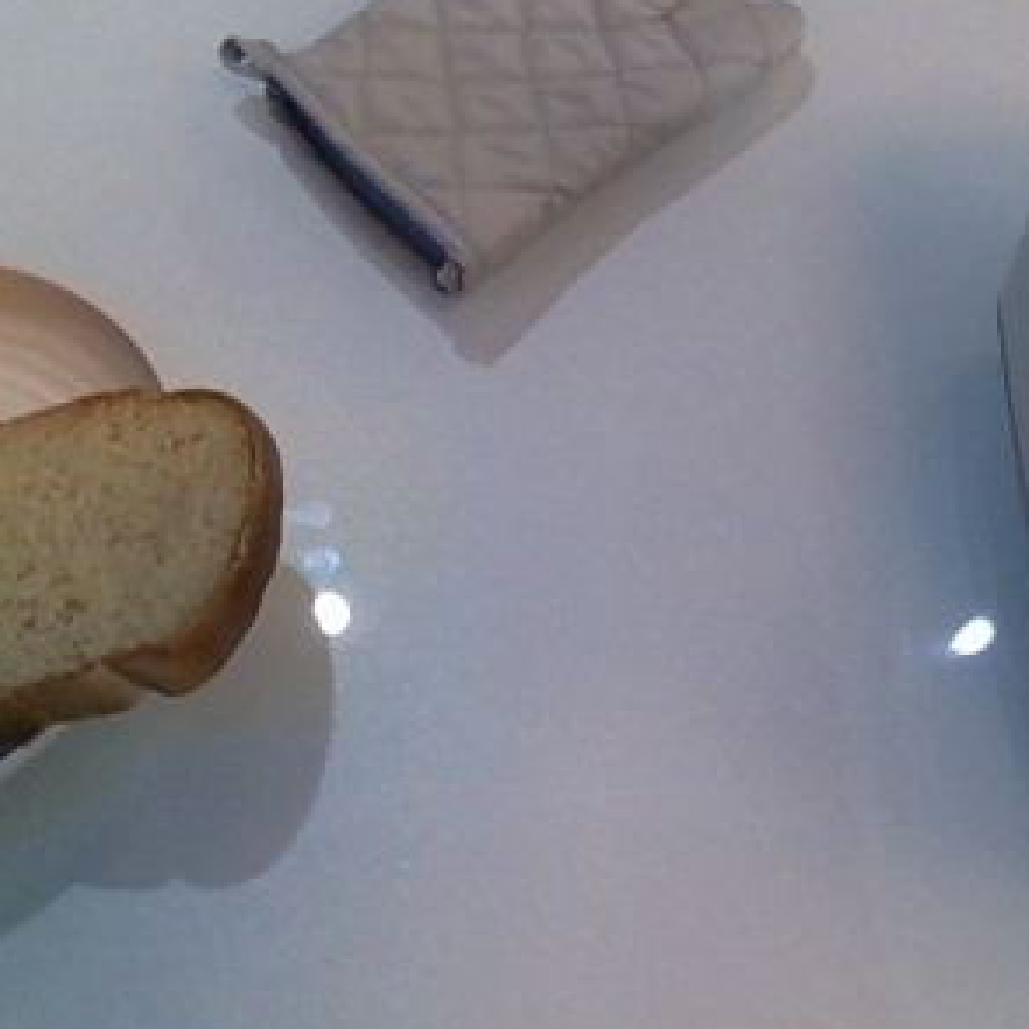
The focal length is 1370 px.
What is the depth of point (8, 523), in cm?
42.8
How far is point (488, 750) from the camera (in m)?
0.429
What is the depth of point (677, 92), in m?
0.577
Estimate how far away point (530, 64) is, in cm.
58.3
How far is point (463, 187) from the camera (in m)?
0.528
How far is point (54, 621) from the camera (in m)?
0.392
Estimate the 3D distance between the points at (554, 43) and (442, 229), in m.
0.122
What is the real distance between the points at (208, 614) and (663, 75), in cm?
31.3
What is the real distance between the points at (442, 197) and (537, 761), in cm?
21.6
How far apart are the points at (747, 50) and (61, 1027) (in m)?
0.453
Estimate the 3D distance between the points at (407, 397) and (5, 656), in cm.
17.7
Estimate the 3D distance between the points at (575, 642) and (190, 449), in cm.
14.3
